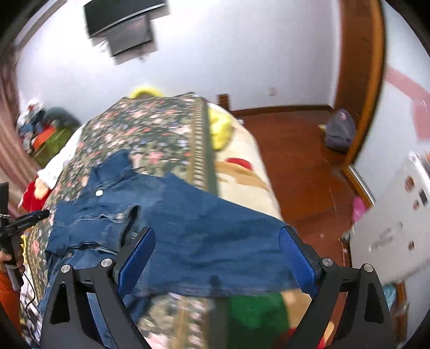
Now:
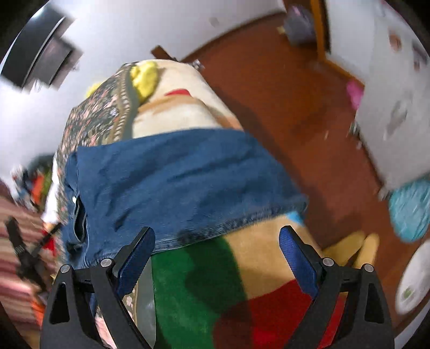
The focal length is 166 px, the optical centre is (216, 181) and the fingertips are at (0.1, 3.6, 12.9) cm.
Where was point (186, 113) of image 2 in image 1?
[263, 197]
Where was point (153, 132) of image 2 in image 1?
[240, 202]
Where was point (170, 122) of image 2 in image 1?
[252, 201]
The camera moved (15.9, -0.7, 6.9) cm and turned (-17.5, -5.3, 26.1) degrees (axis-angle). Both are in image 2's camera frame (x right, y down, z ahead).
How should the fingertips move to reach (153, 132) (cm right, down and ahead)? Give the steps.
Same point in image 1: (240, 202)
Lens distortion: small
Without the rotation = (240, 202) rotated by (17.5, 5.3, -26.1) degrees = (252, 136)
Parallax in x = 252 - 153 = 99 px
Pixels from centre = 252 - 216 = 36 px
Depth = (focal length · move right - pixels from centre · move ahead) / parallax = (166 · 15.9 - 36 · 6.9) / 99 = (2639.4 - 248.4) / 99 = 2391 / 99 = 24.2 cm
Right of the camera ≈ -10.1 cm
Down from the camera ≈ -7.8 cm
From the fingertips = (right, down, depth) - fingertips = (-10.1, -7.8, 24.2) - (0.1, 3.6, 12.9) = (-10.2, -11.4, 11.3) cm
Would closing now pinch that exact spot? no
